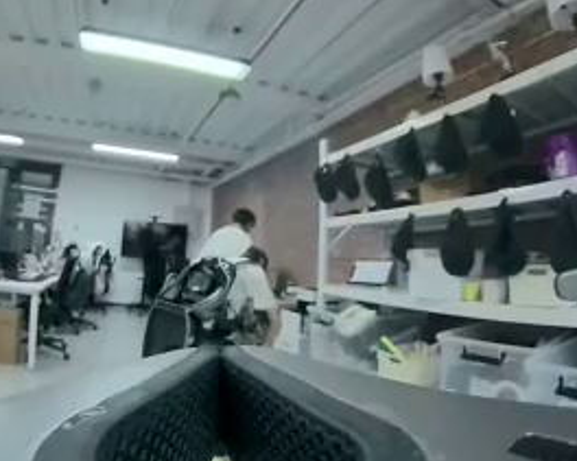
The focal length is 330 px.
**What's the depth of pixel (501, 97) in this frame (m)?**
approximately 1.170 metres

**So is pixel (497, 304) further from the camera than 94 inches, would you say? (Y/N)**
N

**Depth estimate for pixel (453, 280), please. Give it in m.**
approximately 1.367 metres

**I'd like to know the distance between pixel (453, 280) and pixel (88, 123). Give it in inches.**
approximately 174.9 inches

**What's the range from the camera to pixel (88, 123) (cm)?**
approximately 376.6 centimetres

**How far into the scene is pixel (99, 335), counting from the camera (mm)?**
approximately 3559 millimetres

